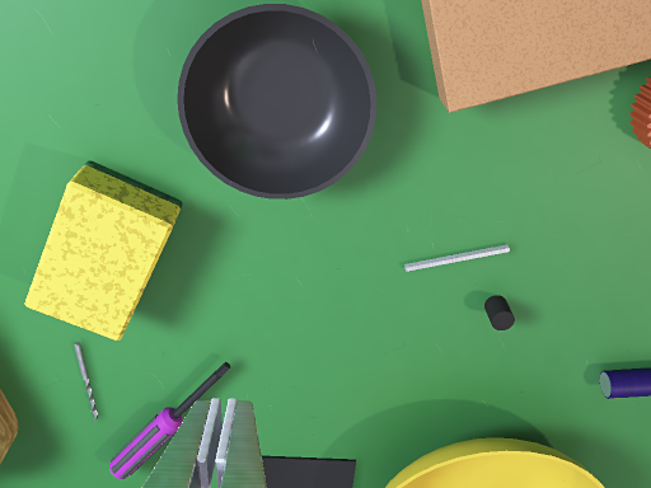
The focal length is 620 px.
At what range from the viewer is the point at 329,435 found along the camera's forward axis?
439 mm

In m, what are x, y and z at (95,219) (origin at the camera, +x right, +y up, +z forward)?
(-0.118, 0.013, 0.317)

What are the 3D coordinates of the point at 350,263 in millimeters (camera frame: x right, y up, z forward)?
(15, -12, 370)

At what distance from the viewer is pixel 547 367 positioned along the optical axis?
413 millimetres

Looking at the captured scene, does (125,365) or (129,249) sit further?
(125,365)

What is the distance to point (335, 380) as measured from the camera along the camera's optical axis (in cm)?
41.4

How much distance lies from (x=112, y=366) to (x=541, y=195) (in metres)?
0.29

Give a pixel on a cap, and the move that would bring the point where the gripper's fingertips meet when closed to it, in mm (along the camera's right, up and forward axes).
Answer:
[499, 313], offset (122, -10, 254)

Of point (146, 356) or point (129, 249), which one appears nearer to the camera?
point (129, 249)

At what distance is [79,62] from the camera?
310 mm

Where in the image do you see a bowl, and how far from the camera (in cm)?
(276, 101), 31.7 cm

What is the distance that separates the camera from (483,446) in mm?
396

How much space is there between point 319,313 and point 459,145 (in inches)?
5.29

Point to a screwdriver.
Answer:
(158, 431)

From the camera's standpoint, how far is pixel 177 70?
313 millimetres

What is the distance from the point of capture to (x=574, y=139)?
33.5 centimetres

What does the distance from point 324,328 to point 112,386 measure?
15.0cm

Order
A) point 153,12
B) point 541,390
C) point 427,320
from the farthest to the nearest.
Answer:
point 541,390 > point 427,320 > point 153,12

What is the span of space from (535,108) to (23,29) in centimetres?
26.3

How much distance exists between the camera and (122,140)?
33.0 cm

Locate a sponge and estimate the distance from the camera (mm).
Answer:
(102, 250), 326 mm
